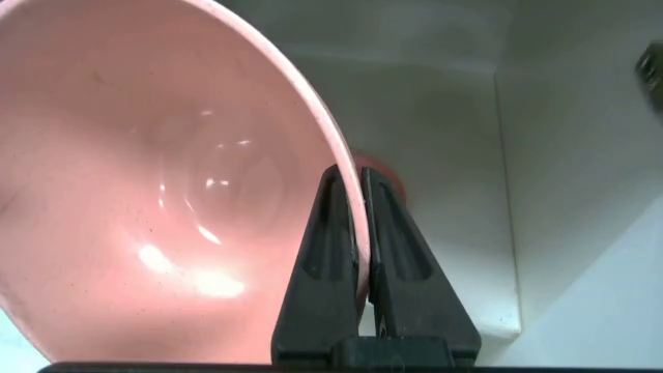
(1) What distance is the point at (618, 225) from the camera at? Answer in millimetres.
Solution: ~176 millimetres
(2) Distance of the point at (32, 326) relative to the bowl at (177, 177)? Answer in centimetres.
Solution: ~8.1 centimetres
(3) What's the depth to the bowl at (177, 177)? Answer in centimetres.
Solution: ~17.0 centimetres
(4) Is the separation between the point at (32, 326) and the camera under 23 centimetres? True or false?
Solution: true
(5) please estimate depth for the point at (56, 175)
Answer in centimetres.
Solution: ~14.7 centimetres
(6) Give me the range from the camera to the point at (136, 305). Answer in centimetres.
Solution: ~15.4 centimetres
